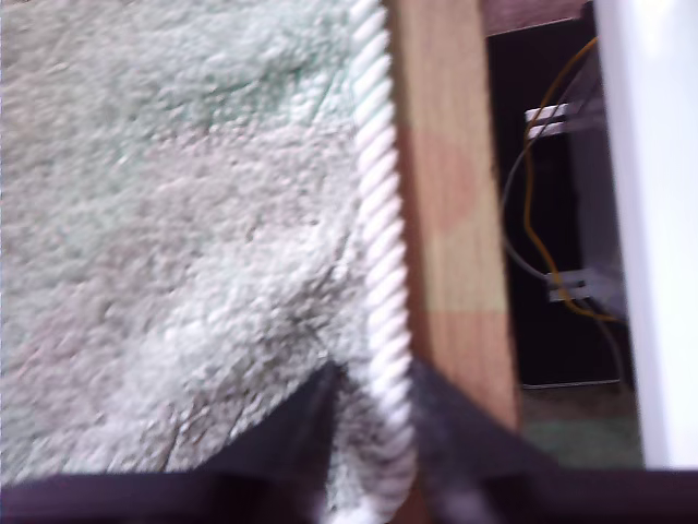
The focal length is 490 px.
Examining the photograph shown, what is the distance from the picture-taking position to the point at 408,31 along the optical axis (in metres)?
0.129

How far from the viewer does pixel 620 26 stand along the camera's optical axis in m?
0.124

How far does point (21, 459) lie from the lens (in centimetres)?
14.2

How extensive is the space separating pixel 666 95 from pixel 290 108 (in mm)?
93

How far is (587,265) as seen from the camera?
25.67 inches

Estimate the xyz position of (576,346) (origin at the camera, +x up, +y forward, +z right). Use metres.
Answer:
(-0.107, 0.674, 0.299)

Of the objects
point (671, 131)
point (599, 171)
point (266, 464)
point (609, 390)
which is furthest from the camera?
point (609, 390)

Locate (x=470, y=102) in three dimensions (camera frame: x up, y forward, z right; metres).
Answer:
(0.043, 0.127, 0.029)

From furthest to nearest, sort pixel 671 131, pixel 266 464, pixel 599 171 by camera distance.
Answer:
pixel 599 171
pixel 671 131
pixel 266 464

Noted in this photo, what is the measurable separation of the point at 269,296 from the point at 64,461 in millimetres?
77

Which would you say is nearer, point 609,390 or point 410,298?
point 410,298

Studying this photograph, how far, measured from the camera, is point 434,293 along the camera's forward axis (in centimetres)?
13.0

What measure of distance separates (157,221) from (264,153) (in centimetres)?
3.4

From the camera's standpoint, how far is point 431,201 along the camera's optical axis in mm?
129

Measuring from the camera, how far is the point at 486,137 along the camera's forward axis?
0.416 ft

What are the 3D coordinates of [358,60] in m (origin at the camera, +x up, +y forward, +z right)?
(0.052, 0.124, 0.000)

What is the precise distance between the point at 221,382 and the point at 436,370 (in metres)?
0.057

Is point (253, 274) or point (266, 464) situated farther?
point (253, 274)

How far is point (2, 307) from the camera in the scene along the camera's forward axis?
141 millimetres

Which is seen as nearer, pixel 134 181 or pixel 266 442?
pixel 266 442

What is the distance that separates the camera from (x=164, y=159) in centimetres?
13.3

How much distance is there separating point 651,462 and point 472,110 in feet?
0.331
